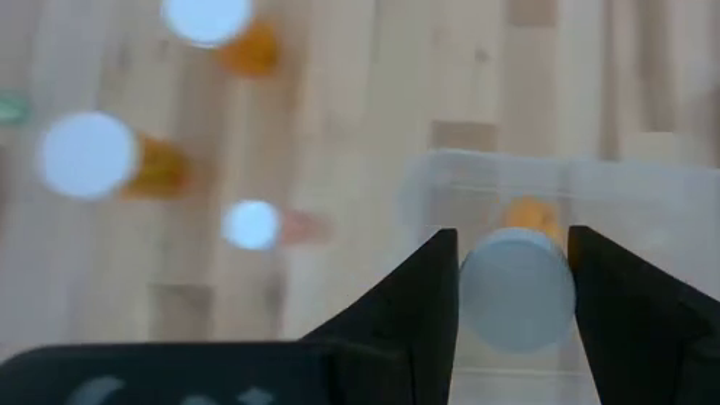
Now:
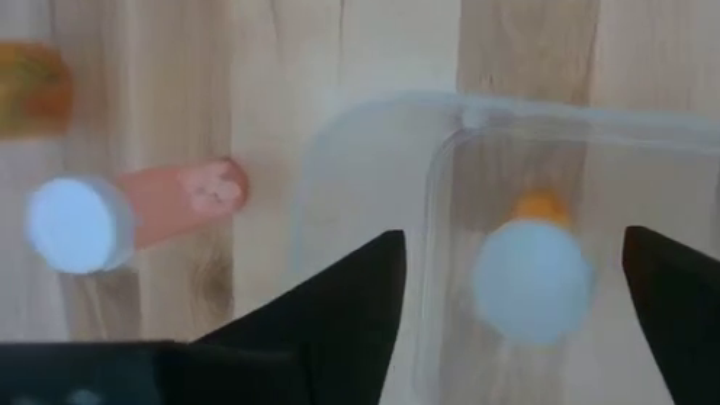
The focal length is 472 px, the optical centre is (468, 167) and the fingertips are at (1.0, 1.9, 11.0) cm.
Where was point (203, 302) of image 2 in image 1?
[264, 310]
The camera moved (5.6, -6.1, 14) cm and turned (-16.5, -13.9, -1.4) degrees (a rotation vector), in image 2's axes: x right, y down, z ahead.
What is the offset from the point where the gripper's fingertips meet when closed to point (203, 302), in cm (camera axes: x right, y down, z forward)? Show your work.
In image 1: (264, 310)
Lens distortion: small
Without the rotation = (264, 310) rotated by (16.5, 13.9, 1.4) degrees = (394, 161)
Shift in x = 394 - 203 = 191 px
Pixels from centre = 394 - 468 = -74 px
Depth = (focal length · move right - pixels from centre · move ahead) / shift = (472 · 5.6 - (-74) · 14) / 191 = (2643.2 - (-1036)) / 191 = 3679.2 / 191 = 19.3 cm
Right of the camera ≈ -11.0 cm
Down from the camera ≈ 5.6 cm
Offset = (right, down, depth) - fingertips = (-11.0, 5.6, 19.3) - (1.0, 1.9, 11.0) = (-12.0, 3.7, 8.3) cm
Between the fingers? no
